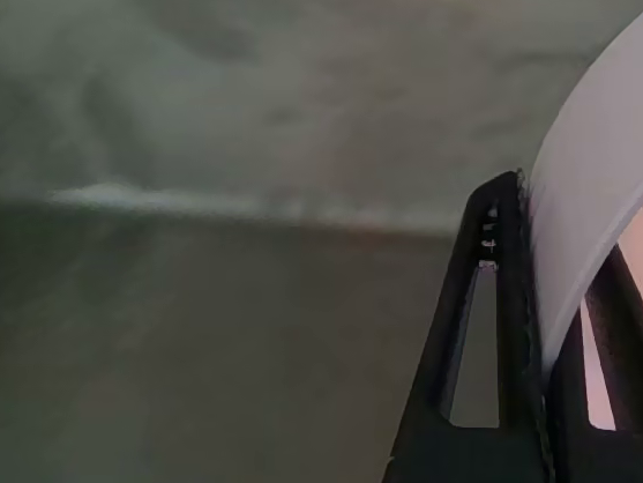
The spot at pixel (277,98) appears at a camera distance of 35.6 centimeters.
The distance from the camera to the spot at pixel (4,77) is 34.8 centimeters.
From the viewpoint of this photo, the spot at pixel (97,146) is 35.7 centimeters away.
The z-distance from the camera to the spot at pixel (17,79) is 34.7 centimeters.
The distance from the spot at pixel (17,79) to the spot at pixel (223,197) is 9.9 centimeters.
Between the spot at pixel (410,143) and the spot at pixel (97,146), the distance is 14.5 centimeters.
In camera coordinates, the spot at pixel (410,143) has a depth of 37.8 centimeters.
